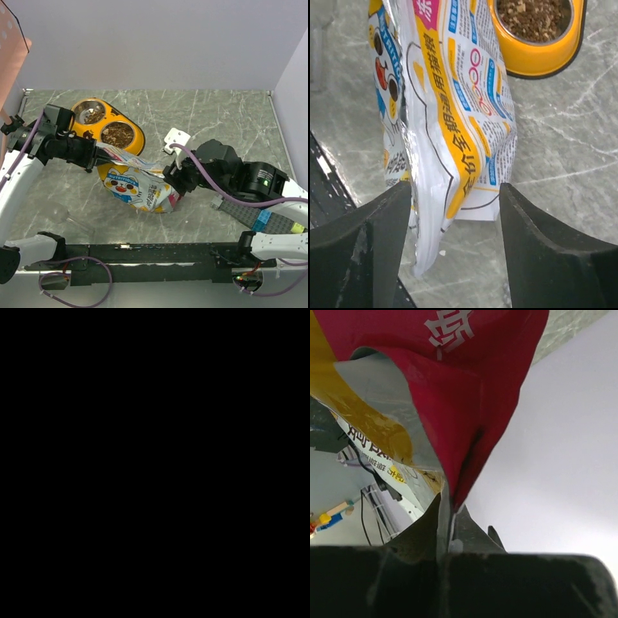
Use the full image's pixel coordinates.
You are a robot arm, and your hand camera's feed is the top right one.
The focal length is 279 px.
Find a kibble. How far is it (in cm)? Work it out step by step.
Pixel: (530, 16)
Opposite edges: (502, 21), (569, 21)
Span in the image = 569 - 502 = 67 px
Real span ≈ 11.9 cm
Distance from the camera = focal length × real span / span in the image = 279 × 11.9 / 67 = 49.6 cm
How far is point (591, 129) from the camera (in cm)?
49.1
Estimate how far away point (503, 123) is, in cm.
28.7
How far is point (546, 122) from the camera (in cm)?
48.3
